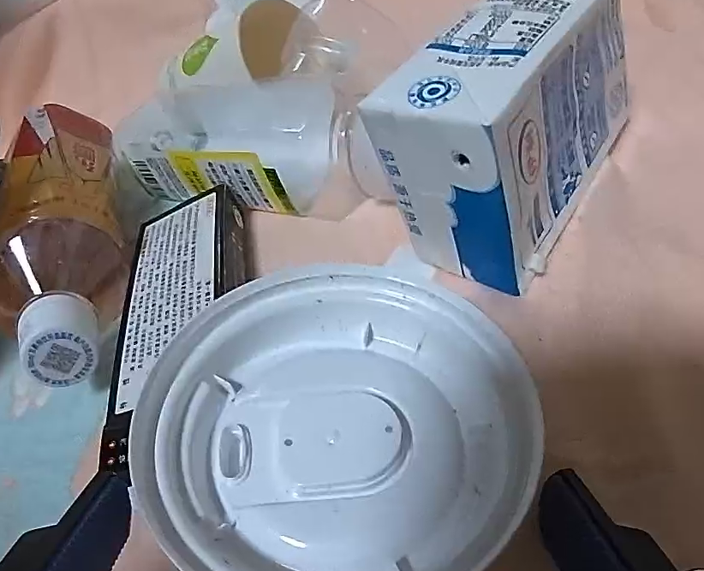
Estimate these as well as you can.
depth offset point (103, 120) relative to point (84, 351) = 25.4 centimetres
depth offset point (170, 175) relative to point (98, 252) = 5.4 centimetres
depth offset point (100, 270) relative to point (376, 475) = 7.1 centimetres
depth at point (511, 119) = 11.7 centimetres
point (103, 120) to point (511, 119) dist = 40.8 centimetres
